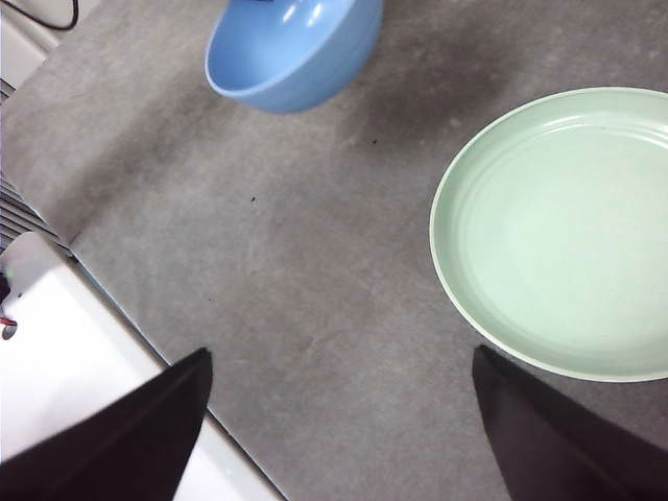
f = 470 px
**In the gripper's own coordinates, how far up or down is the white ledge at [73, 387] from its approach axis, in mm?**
Down: 190 mm.

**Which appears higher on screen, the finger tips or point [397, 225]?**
Point [397, 225].

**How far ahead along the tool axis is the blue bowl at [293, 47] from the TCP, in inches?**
12.0 in.

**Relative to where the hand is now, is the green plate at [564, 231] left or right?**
Right.

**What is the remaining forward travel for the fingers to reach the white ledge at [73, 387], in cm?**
23.7 cm.

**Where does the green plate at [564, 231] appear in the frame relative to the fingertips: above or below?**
Above.

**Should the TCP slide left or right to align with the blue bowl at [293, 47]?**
Left.

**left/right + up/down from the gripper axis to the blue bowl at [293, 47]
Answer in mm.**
Left: 39 mm, then up: 86 mm.

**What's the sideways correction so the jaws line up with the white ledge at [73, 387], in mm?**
Left: 235 mm.

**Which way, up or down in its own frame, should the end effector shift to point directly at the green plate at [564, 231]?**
Down.

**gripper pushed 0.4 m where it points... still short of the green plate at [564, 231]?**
Nope.

